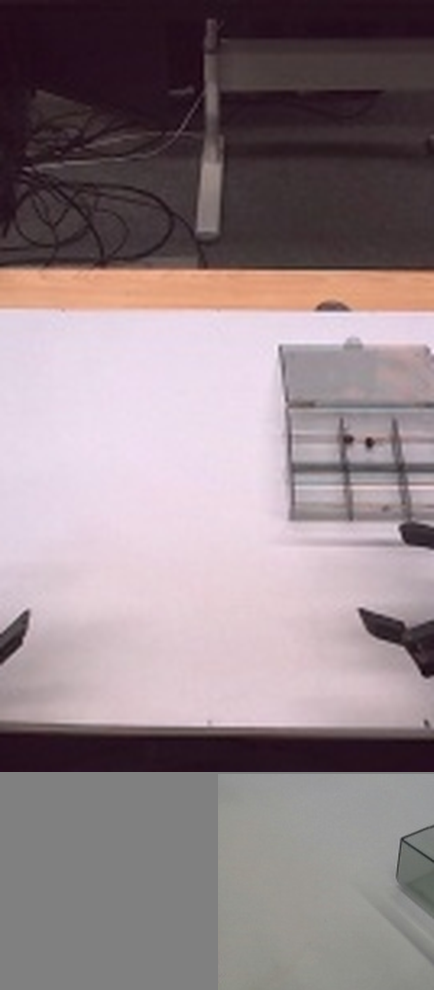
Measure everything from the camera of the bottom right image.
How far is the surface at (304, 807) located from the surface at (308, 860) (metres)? 0.093 m
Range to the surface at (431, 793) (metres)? 0.334 m
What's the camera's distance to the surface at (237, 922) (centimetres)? 20.0 cm
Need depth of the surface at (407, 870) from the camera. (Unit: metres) 0.198 m
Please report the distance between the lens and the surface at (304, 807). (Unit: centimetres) 31.9 cm
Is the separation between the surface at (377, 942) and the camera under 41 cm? yes
